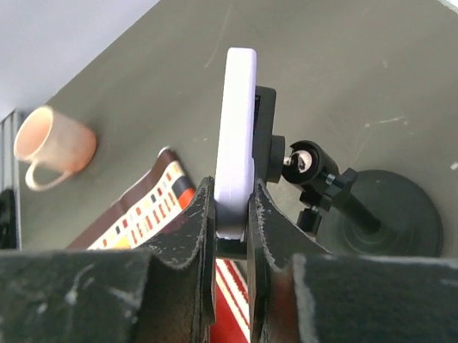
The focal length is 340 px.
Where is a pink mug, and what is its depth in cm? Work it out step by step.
Location: (52, 141)
Edges: (30, 188), (69, 117)
Apparent size = √((69 − 30)² + (188 − 117)²) = 81 px
Physical size ≈ 12.0 cm
Depth = focal length × physical size ÷ apparent size = 340 × 12.0 ÷ 81 = 50.4 cm
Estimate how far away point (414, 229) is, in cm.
29.9
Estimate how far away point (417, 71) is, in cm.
36.1
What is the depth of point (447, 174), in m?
0.311
